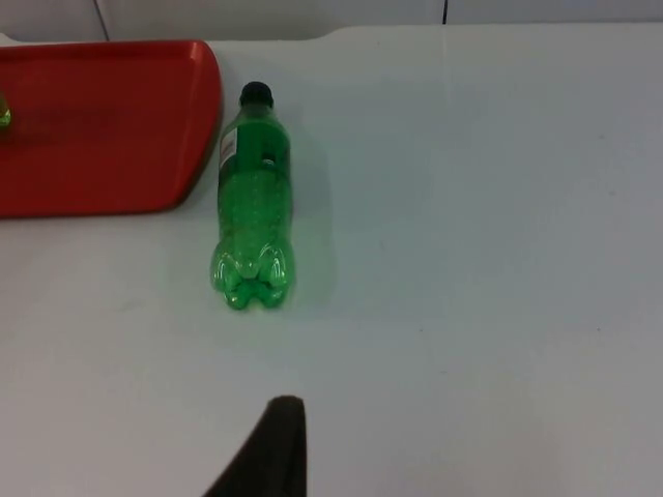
Which way, left or right, should the red tray @ column 111, row 129 be dragged across the image to reach the bottle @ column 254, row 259? Right.
With the red tray @ column 111, row 129 as the reference, is the bottle down or up on screen? Down.
Does the bottle have a width smaller than 1.5 in? Answer yes or no. No.
